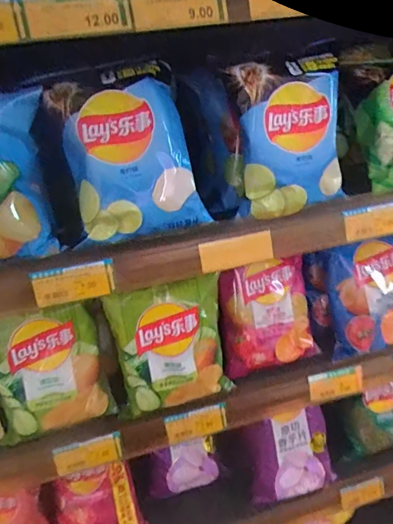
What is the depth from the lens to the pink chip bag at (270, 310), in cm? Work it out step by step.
Edges: (252, 263), (273, 365)
True size across the view: about 16.5 cm
Size in pixels = sqrt((273 - 252)^2 + (365 - 263)^2) = 104 px
Focal length: about 400 px
Depth = focal length * true size / size in pixels = 400 * 16.5 / 104 = 63.5 cm
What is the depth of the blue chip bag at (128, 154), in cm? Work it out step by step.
Edges: (103, 67), (141, 235)
True size across the view: about 19.4 cm
Size in pixels = sqrt((141 - 103)^2 + (235 - 67)^2) = 172 px
Depth = focal length * true size / size in pixels = 400 * 19.4 / 172 = 45.1 cm
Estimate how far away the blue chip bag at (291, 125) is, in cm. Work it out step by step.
Edges: (288, 59), (287, 215)
True size across the view: about 18.6 cm
Size in pixels = sqrt((288 - 287)^2 + (215 - 59)^2) = 156 px
Depth = focal length * true size / size in pixels = 400 * 18.6 / 156 = 47.7 cm
